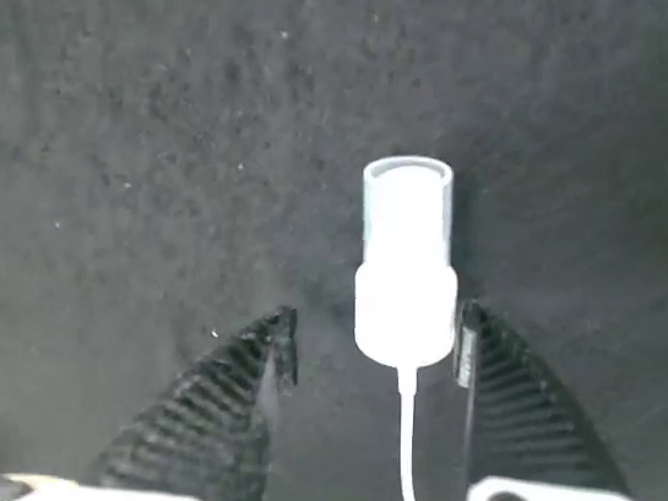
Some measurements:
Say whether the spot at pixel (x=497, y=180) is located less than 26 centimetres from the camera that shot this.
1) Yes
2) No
1) Yes
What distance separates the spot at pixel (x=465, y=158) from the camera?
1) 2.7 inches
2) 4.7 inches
2) 4.7 inches
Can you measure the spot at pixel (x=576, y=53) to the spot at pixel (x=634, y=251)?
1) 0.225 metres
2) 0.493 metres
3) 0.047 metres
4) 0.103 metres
3) 0.047 metres
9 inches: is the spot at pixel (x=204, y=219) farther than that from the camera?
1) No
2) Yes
1) No
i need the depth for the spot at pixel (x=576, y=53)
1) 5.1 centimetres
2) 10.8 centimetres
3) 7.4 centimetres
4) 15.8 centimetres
2) 10.8 centimetres
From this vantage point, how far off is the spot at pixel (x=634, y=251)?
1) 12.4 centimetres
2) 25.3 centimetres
1) 12.4 centimetres
